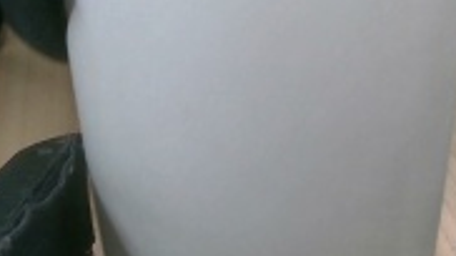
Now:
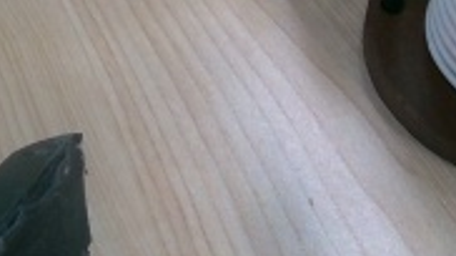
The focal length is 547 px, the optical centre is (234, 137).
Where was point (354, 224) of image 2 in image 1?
out of view
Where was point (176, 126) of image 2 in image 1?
out of view
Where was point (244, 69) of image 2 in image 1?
out of view
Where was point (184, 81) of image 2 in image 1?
out of view
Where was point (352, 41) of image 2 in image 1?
out of view
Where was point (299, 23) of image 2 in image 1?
out of view
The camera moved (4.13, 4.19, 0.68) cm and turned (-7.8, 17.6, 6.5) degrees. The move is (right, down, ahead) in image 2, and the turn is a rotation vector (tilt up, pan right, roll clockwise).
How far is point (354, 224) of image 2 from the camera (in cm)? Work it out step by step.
In image 1: out of view, so can't triangulate
Depth by eye ~ 16.9 cm
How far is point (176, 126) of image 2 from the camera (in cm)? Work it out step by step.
In image 1: out of view, so can't triangulate
Depth by eye ~ 19.1 cm
